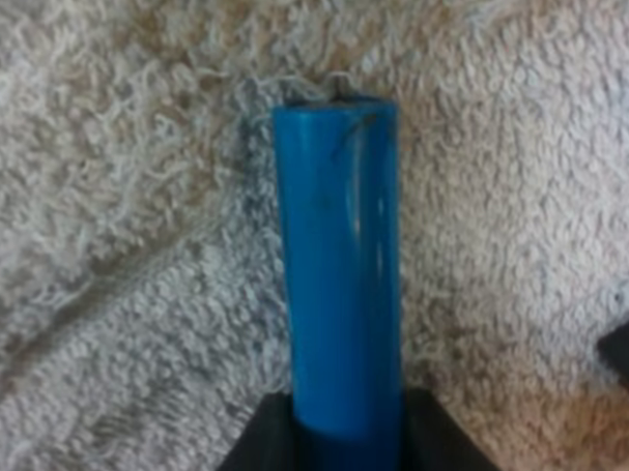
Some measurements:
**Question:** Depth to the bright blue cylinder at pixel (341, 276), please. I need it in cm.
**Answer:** 7.9 cm

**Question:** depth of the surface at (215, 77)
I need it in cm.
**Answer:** 9.8 cm

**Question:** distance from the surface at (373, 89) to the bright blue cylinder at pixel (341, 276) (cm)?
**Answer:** 3.5 cm

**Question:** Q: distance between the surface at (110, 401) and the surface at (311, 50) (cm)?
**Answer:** 7.1 cm

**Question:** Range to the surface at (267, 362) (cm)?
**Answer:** 11.4 cm

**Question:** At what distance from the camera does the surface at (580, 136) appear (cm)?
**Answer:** 10.1 cm

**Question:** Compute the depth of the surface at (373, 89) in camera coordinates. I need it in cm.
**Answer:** 9.9 cm

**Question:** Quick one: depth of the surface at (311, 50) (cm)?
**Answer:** 9.7 cm

